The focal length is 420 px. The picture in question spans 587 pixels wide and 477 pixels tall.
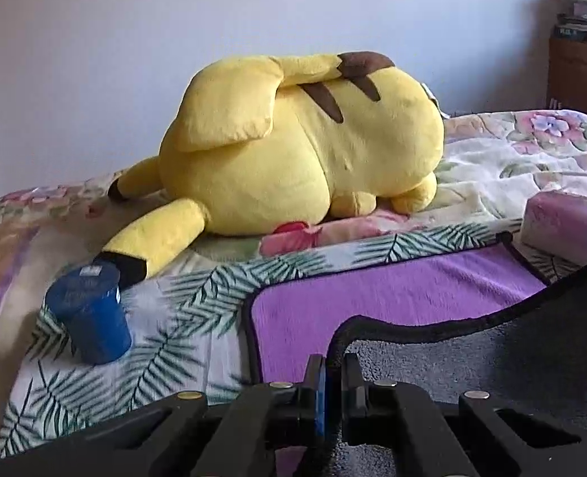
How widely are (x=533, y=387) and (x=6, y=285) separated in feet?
1.859

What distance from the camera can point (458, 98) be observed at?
5.229 ft

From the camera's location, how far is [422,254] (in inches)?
16.96

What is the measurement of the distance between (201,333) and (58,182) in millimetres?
1490

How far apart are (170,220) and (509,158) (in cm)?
62.5

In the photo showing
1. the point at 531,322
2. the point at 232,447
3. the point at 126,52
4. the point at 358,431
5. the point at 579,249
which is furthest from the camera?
the point at 126,52

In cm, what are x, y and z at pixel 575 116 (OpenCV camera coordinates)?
(70.5, -32.8, 85.8)

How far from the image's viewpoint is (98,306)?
0.306 m

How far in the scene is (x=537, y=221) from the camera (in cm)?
40.7

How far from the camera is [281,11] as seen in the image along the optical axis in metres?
1.356

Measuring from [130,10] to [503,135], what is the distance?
1.285 metres

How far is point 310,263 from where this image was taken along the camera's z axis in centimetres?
43.3

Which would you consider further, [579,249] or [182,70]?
[182,70]

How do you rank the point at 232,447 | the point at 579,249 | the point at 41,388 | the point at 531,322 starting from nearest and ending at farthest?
1. the point at 232,447
2. the point at 531,322
3. the point at 41,388
4. the point at 579,249

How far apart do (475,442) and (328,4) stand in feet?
5.171

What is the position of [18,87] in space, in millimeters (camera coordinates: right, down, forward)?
(-1079, -596, 1298)

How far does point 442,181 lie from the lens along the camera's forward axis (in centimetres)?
64.9

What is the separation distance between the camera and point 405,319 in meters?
0.339

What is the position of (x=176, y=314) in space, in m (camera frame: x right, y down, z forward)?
(-0.110, 0.069, 0.376)

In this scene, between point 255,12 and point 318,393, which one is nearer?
point 318,393

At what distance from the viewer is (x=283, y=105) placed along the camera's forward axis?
1.701 ft

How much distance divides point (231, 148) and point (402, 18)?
1.287m

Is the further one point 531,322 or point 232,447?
point 531,322
